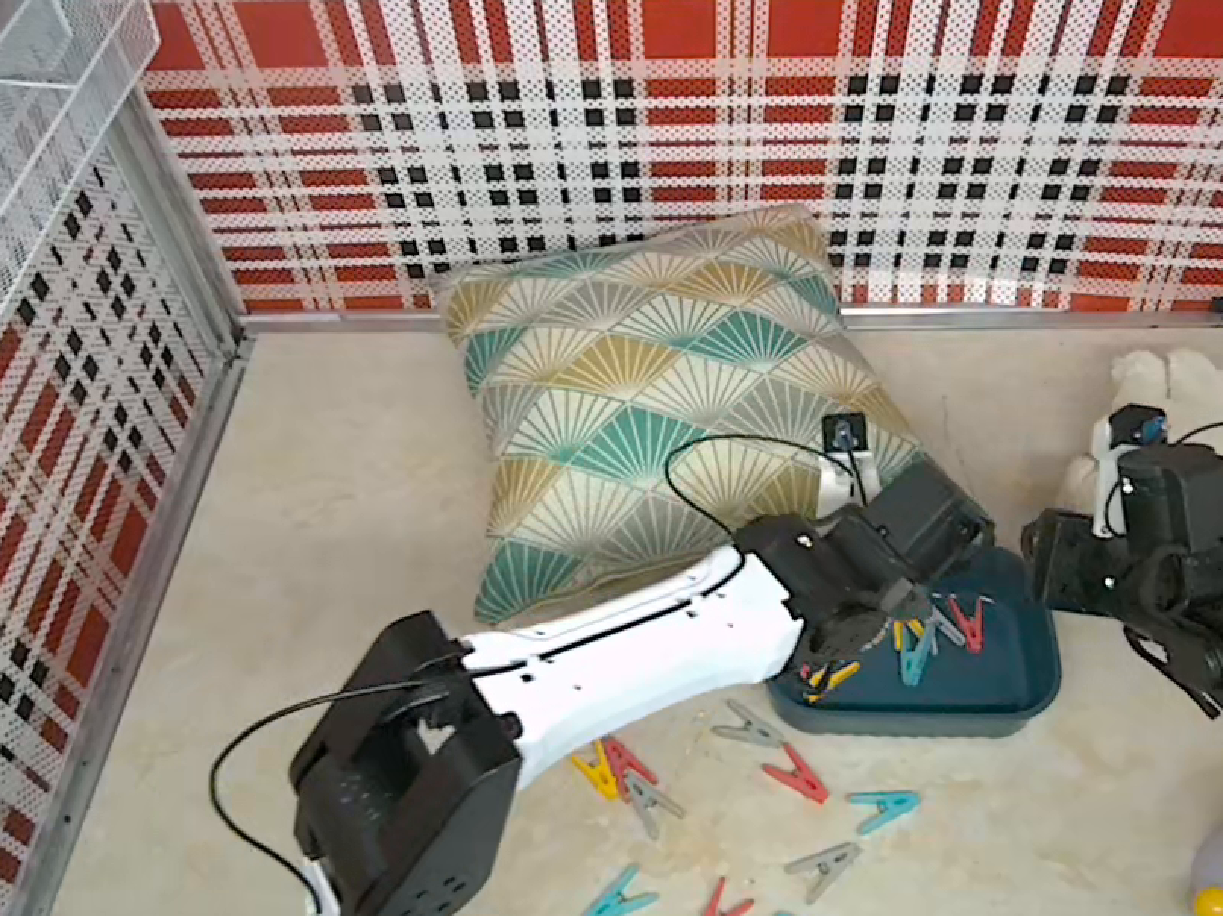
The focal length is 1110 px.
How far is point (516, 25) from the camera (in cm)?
101.6
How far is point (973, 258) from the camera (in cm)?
125.6
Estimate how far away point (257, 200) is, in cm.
117.1
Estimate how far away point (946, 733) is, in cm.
92.8
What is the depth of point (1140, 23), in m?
1.021
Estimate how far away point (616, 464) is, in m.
0.932
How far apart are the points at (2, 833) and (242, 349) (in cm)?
54.8
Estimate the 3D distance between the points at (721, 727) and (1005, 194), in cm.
63.6
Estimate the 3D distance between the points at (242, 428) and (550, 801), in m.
0.543
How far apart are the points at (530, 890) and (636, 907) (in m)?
0.084
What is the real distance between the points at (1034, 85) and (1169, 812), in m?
0.669
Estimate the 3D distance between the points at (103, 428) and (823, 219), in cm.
75.3
